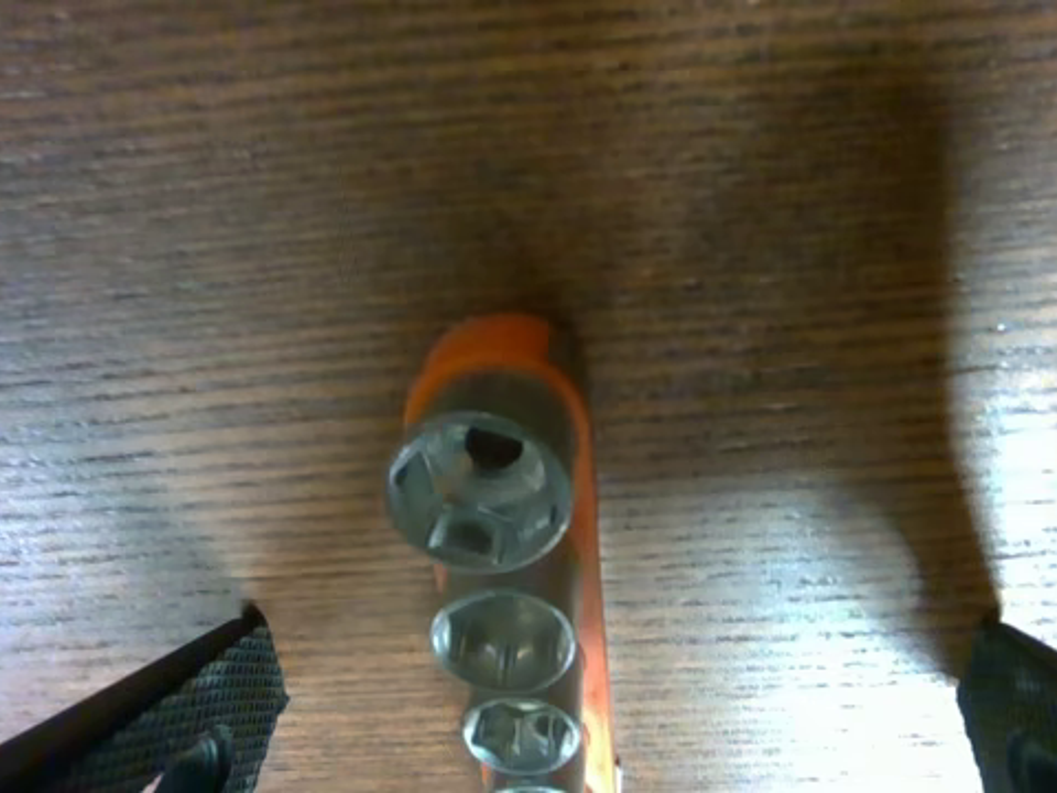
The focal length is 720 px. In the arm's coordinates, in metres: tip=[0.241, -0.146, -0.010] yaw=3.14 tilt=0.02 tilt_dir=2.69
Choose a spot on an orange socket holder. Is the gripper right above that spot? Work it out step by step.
Orange socket holder: pixel (509, 342)
Going straight down, the gripper lands at: (610, 656)
Offset right in the picture ~ -0.010 m
Offset up in the picture ~ 0.046 m
Picture right, in the arm's axes = (cos(yaw), sin(yaw)) = (cos(3.14), sin(3.14)) = (-1.000, 0.002)
Picture up, in the arm's axes = (-sin(yaw), cos(yaw)) = (-0.002, -1.000)
Move = offset right * picture right + offset up * picture up = -0.010 * (-1.000, 0.002) + 0.046 * (-0.002, -1.000) = (0.010, -0.046) m
New position = tip + move = (0.241, -0.146) + (0.010, -0.046) = (0.251, -0.192) m
Distance to move = sqrt(0.010**2 + (-0.046)**2) = 0.047 m
Lined up (within 0.02 m)? 0.047 >= 0.02, so no
